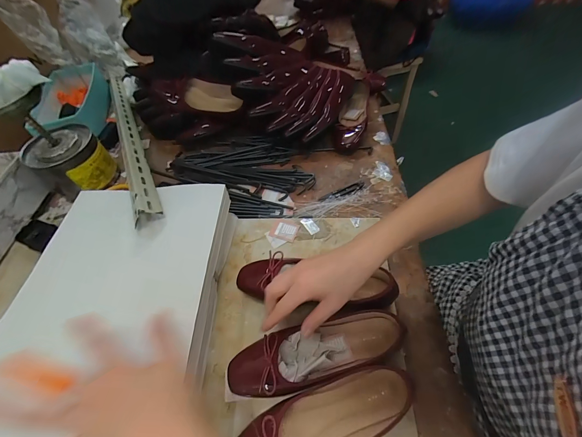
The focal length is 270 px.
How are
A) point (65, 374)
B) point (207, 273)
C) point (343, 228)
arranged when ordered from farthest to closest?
point (343, 228), point (207, 273), point (65, 374)

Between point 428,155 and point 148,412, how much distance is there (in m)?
2.537

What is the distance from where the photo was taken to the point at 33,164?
21.35 inches

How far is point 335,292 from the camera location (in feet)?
1.025

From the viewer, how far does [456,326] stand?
1.302 feet

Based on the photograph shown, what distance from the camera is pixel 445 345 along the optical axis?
39.1cm

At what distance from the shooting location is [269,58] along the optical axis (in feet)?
1.845

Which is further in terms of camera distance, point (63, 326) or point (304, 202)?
point (304, 202)

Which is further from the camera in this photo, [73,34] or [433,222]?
[73,34]

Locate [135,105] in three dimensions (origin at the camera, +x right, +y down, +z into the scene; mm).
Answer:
(-427, -310, 753)

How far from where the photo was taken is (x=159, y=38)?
0.545 m

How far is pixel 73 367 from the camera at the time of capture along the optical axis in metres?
0.240

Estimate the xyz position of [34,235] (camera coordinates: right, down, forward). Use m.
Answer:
(-0.491, 0.032, 0.522)

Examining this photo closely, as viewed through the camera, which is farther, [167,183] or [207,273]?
[167,183]

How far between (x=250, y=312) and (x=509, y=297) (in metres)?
0.326

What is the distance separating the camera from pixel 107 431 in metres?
0.214

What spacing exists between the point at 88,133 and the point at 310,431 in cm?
69.3

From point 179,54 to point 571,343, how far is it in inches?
28.27

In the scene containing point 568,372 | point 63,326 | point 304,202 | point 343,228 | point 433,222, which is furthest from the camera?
point 304,202

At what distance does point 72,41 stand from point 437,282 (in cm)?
112.6

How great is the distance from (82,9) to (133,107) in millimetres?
316

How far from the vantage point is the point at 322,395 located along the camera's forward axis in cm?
35.4

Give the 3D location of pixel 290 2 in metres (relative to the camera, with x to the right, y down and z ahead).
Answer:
(-0.001, -0.793, 1.004)
